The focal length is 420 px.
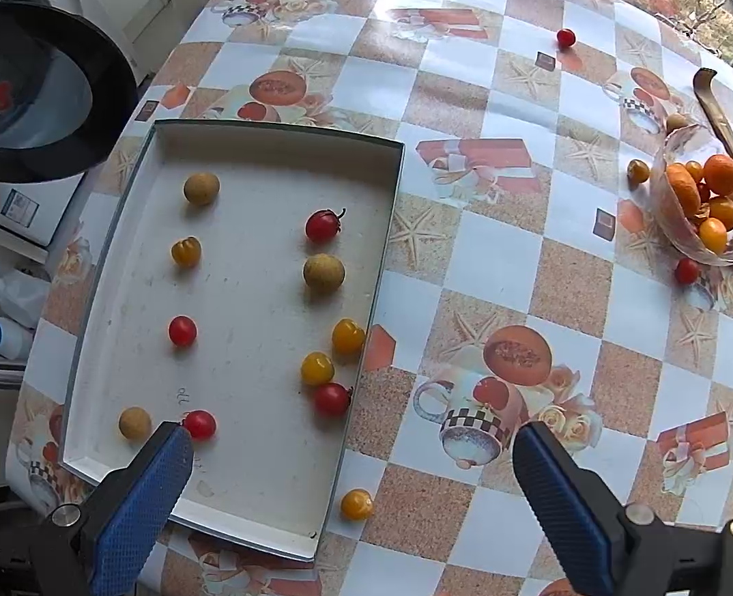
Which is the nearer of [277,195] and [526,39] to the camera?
[277,195]

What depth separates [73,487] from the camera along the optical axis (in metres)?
0.265

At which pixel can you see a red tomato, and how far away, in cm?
(565,37), 33.9 cm

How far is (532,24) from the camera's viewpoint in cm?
35.7

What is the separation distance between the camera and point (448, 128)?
1.076 feet

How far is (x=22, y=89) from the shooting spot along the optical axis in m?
0.614

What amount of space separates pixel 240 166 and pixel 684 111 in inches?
18.47

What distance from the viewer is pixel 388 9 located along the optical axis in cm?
36.2

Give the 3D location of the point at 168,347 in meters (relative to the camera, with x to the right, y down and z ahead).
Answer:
(-0.148, 0.037, 0.289)

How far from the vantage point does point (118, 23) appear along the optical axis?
0.935 metres

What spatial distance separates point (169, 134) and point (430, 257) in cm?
24.2

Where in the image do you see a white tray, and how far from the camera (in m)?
[253, 519], 0.264 m

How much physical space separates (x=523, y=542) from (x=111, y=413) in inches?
13.08

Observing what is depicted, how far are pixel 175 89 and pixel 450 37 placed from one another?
275mm

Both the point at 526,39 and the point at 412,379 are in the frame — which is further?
the point at 526,39

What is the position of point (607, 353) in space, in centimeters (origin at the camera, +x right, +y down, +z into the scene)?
(18.7, 4.2, 28.5)

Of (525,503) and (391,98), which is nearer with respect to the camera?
(525,503)

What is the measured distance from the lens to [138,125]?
34.2cm

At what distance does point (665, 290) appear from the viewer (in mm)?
294
